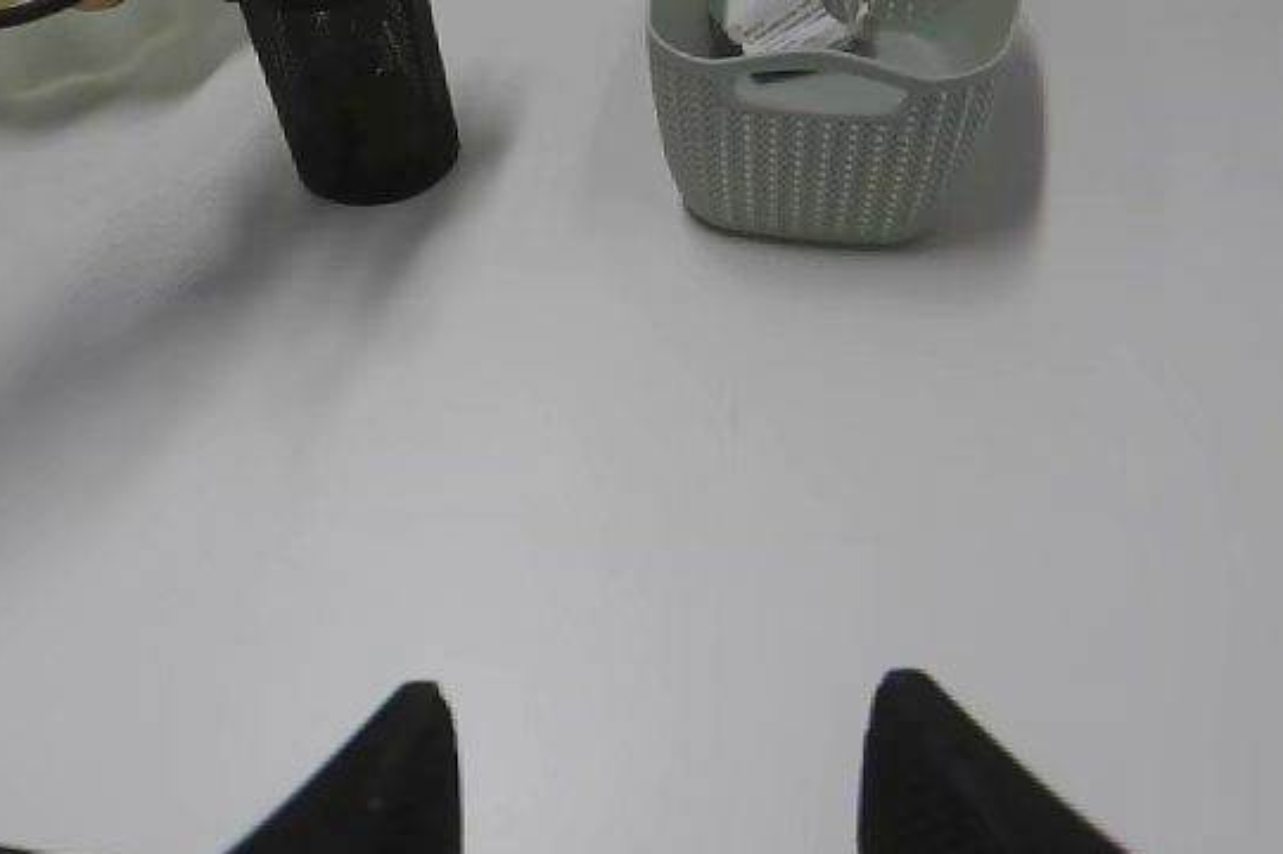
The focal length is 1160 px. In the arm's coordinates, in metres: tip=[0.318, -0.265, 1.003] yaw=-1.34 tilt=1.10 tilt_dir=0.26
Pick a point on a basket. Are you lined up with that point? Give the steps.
Basket: at (838, 148)
Spot straight below the gripper: below the picture
Error right in the picture: about 0.067 m
Error up in the picture: about 0.349 m
Picture right, in the arm's axes = (cos(yaw), sin(yaw)) = (cos(-1.34), sin(-1.34)) = (0.229, -0.973)
Picture up, in the arm's axes = (-sin(yaw), cos(yaw)) = (0.973, 0.229)
Move = error right * picture right + error up * picture up = 0.067 * (0.229, -0.973) + 0.349 * (0.973, 0.229) = (0.355, 0.015) m
Goal = tip + move = (0.318, -0.265) + (0.355, 0.015) = (0.673, -0.250) m
Length of the move = sqrt(0.355^2 + 0.015^2) = 0.355 m
Lined up (within 0.02 m)? 0.355 >= 0.02, so no
